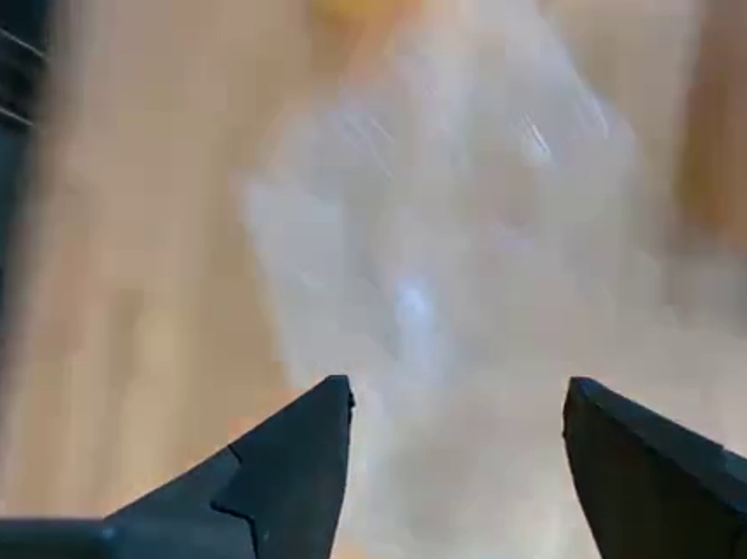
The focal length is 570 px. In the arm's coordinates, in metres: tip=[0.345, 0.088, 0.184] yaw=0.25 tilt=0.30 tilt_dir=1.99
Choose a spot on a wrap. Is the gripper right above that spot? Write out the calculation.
Wrap: at (457, 295)
Going straight down, the gripper lands at: (461, 326)
Gap right in the picture ~ -0.002 m
Gap up in the picture ~ 0.017 m
Picture right, in the arm's axes = (cos(yaw), sin(yaw)) = (cos(0.25), sin(0.25)) = (0.969, 0.247)
Picture up, in the arm's axes = (-sin(yaw), cos(yaw)) = (-0.247, 0.969)
Move = gap right * picture right + gap up * picture up = -0.002 * (0.969, 0.247) + 0.017 * (-0.247, 0.969) = (-0.006, 0.016) m
Goal = tip + move = (0.345, 0.088) + (-0.006, 0.016) = (0.339, 0.104) m
Length of the move = sqrt((-0.006)**2 + 0.016**2) = 0.017 m
Lined up (within 0.02 m)? 0.017 < 0.02, so yes
